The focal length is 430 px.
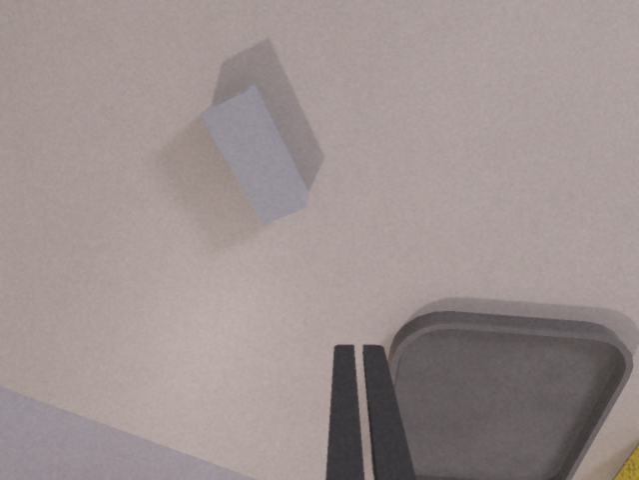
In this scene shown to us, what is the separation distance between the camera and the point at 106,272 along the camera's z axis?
24.9cm

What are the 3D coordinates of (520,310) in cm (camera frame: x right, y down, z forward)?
(11.6, 4.1, 25.0)

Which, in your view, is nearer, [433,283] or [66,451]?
[433,283]

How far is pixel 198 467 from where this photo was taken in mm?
1761

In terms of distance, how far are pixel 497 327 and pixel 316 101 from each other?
15.8 centimetres

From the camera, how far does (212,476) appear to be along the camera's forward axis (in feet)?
5.861

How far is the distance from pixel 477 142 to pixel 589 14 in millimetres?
64

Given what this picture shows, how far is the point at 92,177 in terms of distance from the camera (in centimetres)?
22.1

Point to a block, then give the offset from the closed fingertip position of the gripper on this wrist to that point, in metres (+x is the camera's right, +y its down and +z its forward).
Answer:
(257, 154), offset (-0.040, -0.073, 0.054)

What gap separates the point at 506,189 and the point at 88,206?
0.710 ft

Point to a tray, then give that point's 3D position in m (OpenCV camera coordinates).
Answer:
[503, 393], at (0.119, 0.099, 0.278)

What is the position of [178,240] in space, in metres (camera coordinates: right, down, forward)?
(-0.078, 0.000, 0.237)

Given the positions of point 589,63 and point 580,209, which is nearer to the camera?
point 589,63

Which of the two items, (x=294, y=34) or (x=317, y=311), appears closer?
(x=294, y=34)

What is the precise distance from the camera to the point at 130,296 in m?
0.257

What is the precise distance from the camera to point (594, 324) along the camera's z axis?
25.0 centimetres

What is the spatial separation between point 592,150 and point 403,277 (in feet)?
0.361

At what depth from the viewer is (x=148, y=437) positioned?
1.050 feet

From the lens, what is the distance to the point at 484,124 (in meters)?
0.200
